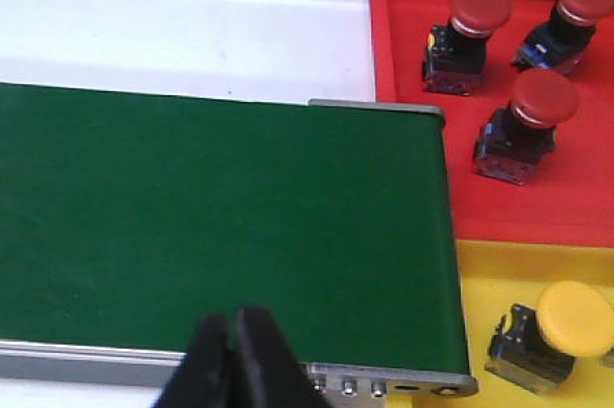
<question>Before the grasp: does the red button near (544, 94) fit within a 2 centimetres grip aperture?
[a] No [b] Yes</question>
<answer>a</answer>
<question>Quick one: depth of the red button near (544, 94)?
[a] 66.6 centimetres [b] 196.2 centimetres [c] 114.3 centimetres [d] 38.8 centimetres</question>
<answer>d</answer>
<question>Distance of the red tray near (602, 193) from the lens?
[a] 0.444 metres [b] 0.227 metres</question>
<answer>a</answer>
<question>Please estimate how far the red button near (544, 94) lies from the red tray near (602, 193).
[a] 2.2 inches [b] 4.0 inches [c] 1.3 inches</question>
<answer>b</answer>
